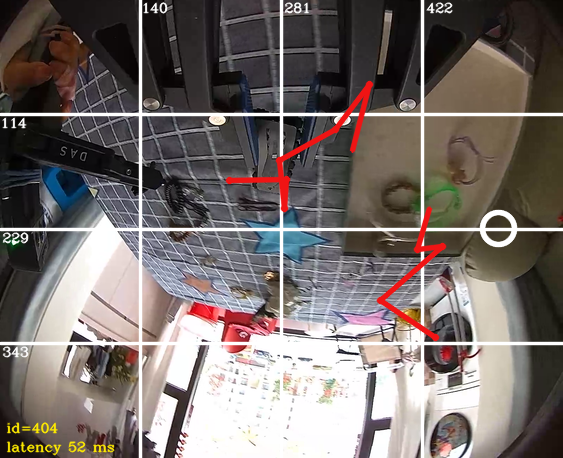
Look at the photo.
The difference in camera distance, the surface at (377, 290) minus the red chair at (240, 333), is -1.35 m.
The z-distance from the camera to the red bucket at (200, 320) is 1.80 m.
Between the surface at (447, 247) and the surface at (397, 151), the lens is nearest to the surface at (397, 151).
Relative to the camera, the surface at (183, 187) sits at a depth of 0.30 m.
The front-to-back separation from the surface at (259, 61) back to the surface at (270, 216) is 0.15 m.
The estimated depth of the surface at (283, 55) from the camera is 0.16 m.
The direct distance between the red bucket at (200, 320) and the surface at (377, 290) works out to 1.87 m.
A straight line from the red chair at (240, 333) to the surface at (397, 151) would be 1.99 m long.
